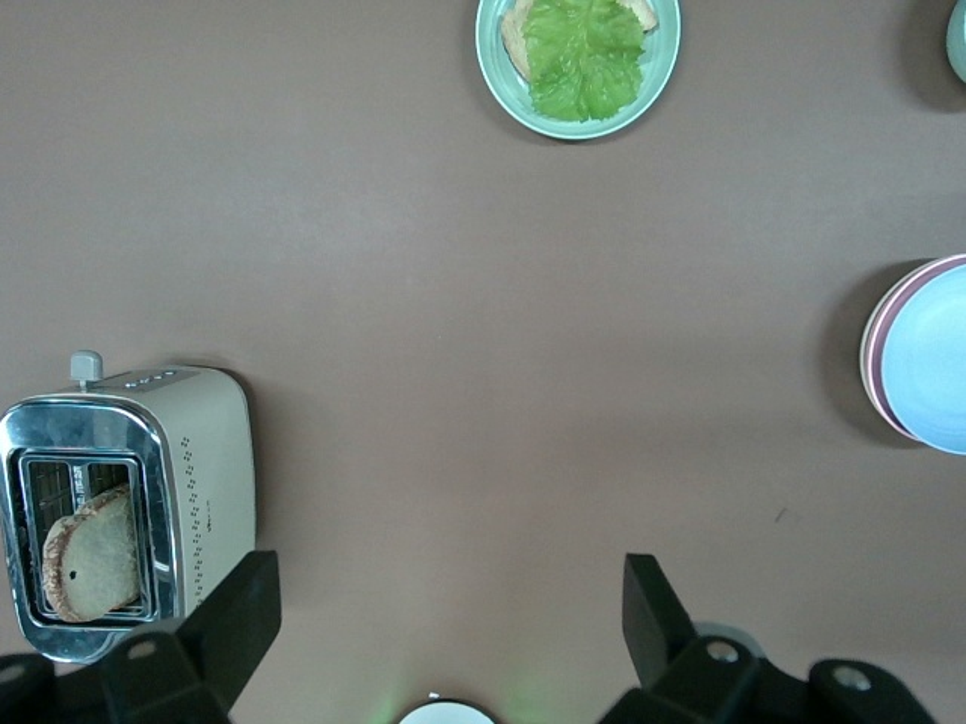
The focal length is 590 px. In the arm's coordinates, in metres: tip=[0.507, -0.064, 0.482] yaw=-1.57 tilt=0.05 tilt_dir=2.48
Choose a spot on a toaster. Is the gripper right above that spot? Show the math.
Toaster: pixel (166, 430)
Going straight down, the gripper lands at: (492, 369)
Gap right in the picture ≈ -0.277 m
Gap up in the picture ≈ -0.028 m
Picture right, in the arm's axes = (cos(yaw), sin(yaw)) = (cos(-1.57), sin(-1.57)) = (0.001, -1.000)
Picture up, in the arm's axes = (-sin(yaw), cos(yaw)) = (1.000, 0.001)
Move = gap right × picture right + gap up × picture up = -0.277 × (0.001, -1.000) + (-0.028) × (1.000, 0.001) = (-0.028, 0.277) m
Goal = tip + move = (0.507, -0.064) + (-0.028, 0.277) = (0.479, 0.213) m
Length of the move = √((-0.028)² + 0.277²) = 0.278 m
Lined up (within 0.02 m)? 0.278 ≥ 0.02, so no
